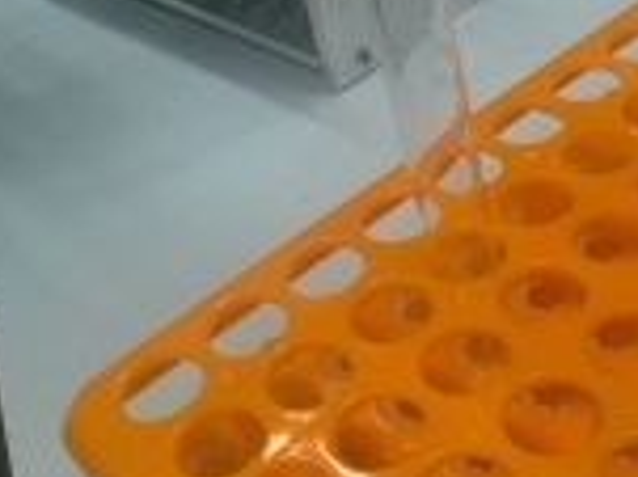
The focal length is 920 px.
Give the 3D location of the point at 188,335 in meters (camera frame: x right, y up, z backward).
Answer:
(-0.028, -0.022, -0.203)

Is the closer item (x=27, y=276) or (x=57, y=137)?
(x=27, y=276)

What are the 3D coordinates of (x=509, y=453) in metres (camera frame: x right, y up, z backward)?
(0.033, -0.038, -0.157)

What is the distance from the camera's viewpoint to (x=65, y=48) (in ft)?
1.50

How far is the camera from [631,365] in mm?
172

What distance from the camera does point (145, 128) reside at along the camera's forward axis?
0.38 meters

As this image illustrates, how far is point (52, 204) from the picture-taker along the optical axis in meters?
0.35

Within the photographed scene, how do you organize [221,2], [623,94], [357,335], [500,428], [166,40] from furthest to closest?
[166,40] → [221,2] → [623,94] → [357,335] → [500,428]

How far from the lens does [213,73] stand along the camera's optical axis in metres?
0.40

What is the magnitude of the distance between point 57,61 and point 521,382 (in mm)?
340

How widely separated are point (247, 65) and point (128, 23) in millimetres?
92

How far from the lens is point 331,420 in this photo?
17.3cm

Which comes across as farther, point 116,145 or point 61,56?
point 61,56

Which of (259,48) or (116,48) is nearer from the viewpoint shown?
(259,48)

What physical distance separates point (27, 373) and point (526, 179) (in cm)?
16.1

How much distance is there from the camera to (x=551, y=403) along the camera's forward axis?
0.555ft

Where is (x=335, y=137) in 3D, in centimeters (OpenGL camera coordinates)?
(0.7, 3.6, -34.3)

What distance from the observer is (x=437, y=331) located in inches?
7.25

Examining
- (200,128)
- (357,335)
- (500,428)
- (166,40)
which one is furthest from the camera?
(166,40)

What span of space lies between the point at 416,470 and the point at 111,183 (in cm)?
22.5

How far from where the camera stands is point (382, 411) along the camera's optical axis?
0.571 feet

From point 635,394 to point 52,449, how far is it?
0.537 feet
